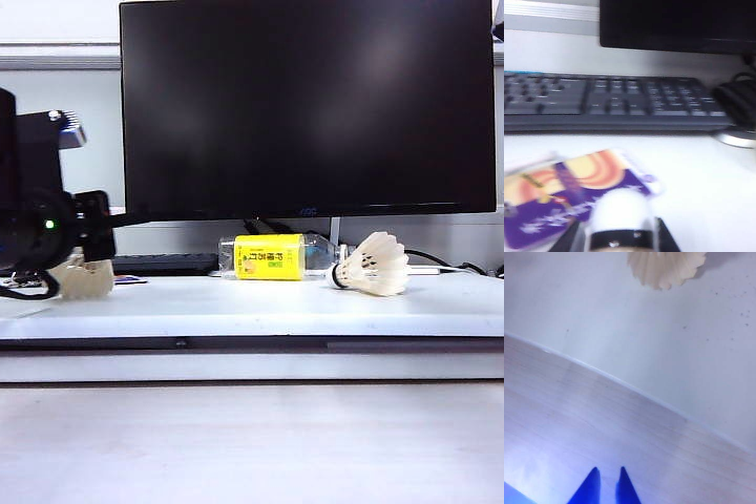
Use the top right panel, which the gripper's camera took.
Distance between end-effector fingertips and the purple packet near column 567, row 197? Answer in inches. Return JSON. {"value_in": 4.3}
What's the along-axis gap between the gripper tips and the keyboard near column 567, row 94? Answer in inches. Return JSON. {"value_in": 8.4}
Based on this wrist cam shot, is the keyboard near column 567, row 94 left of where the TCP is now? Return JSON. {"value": true}
